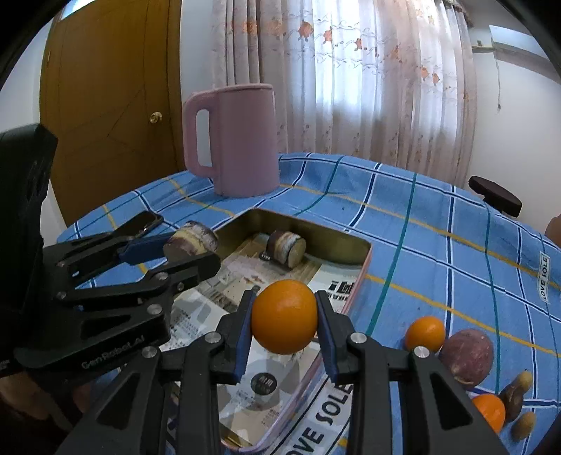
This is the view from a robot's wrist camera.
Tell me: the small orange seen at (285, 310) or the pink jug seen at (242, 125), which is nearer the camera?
The small orange, I think.
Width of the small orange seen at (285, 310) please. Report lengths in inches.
Roughly 1.2 in.
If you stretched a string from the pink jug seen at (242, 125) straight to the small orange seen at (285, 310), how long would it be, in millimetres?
Roughly 337 mm.
